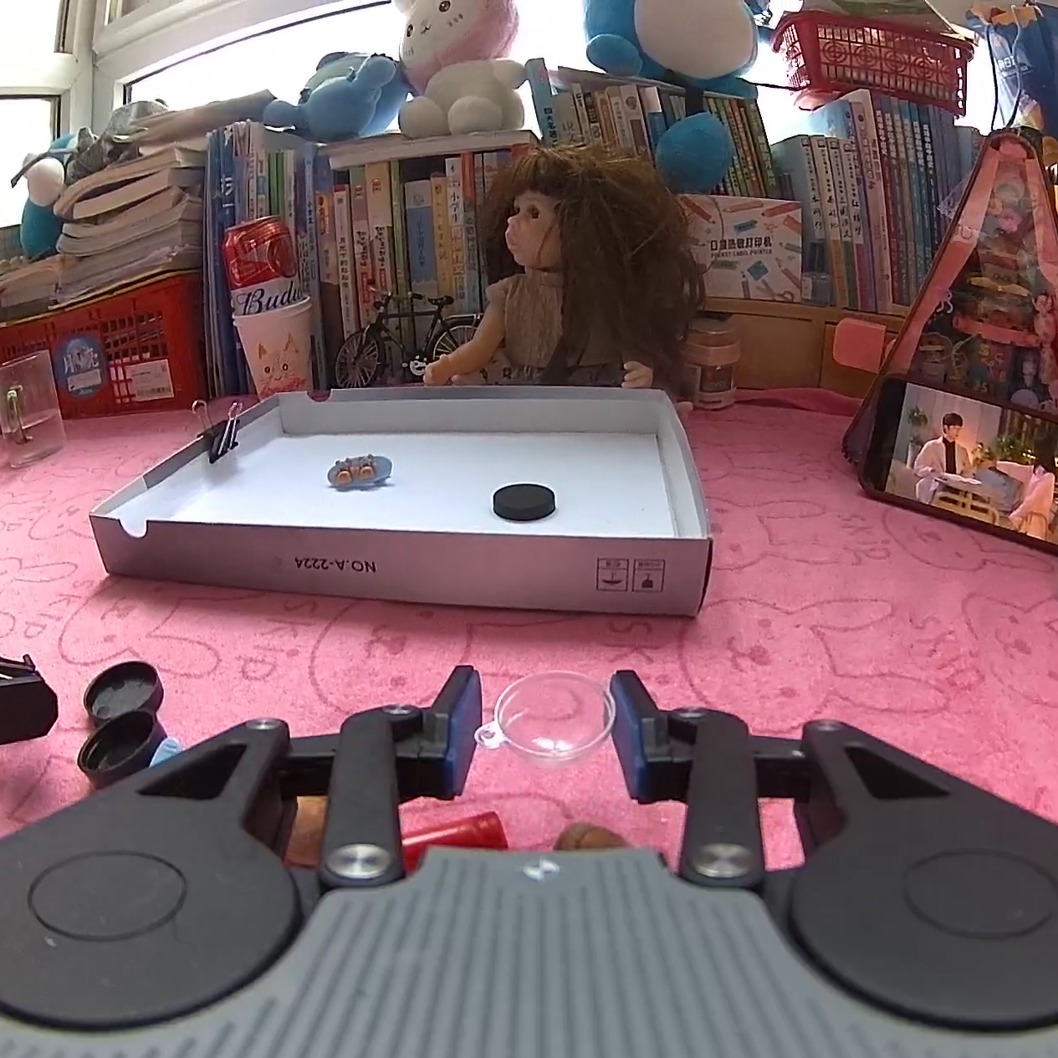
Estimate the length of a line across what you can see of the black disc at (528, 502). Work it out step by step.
Physical size ~ 3.3 cm
Edges: (493, 502), (554, 502)
Apparent size = 554 - 493 = 61 px
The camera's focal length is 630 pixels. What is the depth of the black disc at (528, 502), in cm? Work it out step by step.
Distance from the camera = focal length * physical size / apparent size = 630 * 3.3 / 61 = 34.1 cm
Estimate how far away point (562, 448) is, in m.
0.415
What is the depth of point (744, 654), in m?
0.228
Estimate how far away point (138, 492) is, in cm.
30.0
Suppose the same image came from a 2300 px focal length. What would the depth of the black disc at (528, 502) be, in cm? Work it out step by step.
Distance from the camera = focal length * physical size / apparent size = 2300 * 3.3 / 61 = 124.4 cm
